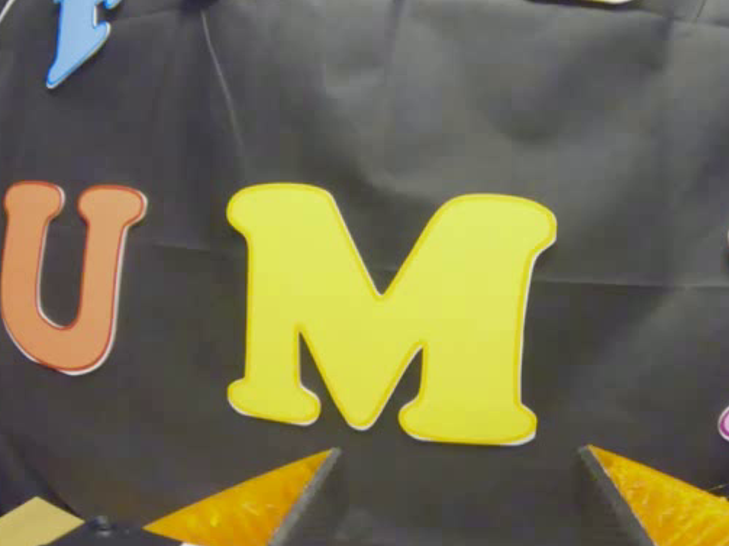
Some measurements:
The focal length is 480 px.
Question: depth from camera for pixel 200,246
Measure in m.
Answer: 0.522m

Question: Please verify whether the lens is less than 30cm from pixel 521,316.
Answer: No

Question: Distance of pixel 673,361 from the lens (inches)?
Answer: 15.5in

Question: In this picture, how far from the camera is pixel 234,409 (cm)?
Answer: 51.4cm

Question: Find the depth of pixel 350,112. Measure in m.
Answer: 0.481m

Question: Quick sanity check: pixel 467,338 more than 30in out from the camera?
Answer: No

